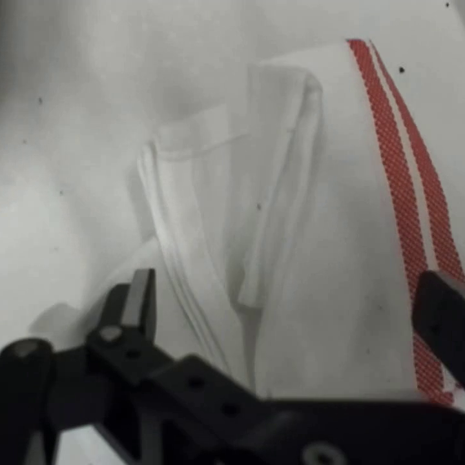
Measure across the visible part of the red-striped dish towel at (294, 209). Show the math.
Actual size ≈ 12.5 cm
Opposite edges: (241, 107), (388, 391)
Apparent size = √((388 - 241)² + (391 - 107)²) = 320 px
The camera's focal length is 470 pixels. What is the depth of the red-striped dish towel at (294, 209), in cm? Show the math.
Distance from the camera = focal length × actual size / apparent size = 470 × 12.5 / 320 = 18.4 cm
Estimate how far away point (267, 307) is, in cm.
18.1
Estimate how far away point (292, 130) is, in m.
0.171
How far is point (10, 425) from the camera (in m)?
0.084
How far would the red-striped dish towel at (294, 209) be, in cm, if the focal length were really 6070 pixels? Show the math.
Distance from the camera = focal length × actual size / apparent size = 6070 × 12.5 / 320 = 237.1 cm
